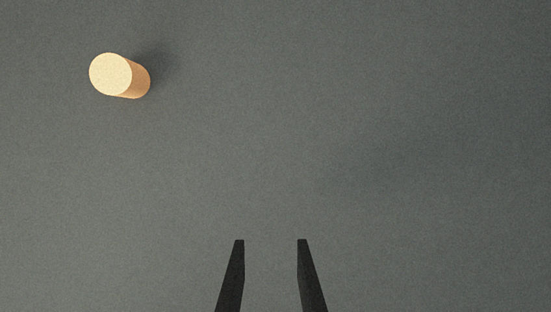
Need to align with the cylinder at (119, 76): what's my horizontal and vertical correction?
[A] right 9.2 cm and down 9.4 cm
[B] right 9.2 cm and up 9.4 cm
[C] left 9.2 cm and down 9.4 cm
[D] left 9.2 cm and up 9.4 cm

D

Need to align with pixel (471, 90): what's my horizontal and vertical correction?
[A] right 15.5 cm and down 9.1 cm
[B] left 15.5 cm and down 9.1 cm
[C] left 15.5 cm and up 9.1 cm
[D] right 15.5 cm and up 9.1 cm

D

Need to align with pixel (106, 199): what's my horizontal and vertical correction?
[A] right 12.2 cm and up 0.9 cm
[B] left 12.2 cm and up 0.9 cm

B

